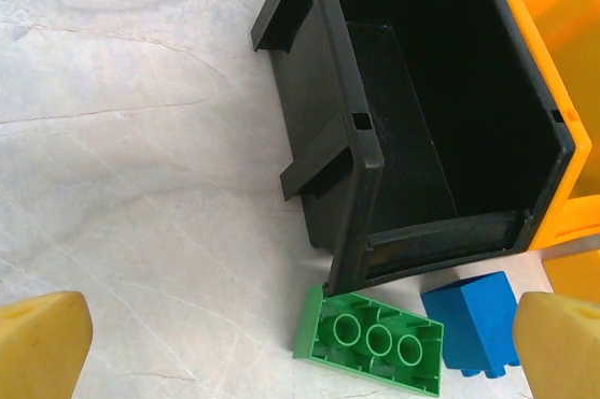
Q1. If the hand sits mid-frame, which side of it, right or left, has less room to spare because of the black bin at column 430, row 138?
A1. right

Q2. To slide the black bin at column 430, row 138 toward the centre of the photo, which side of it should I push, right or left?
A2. right

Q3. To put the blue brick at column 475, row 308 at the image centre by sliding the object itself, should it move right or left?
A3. left

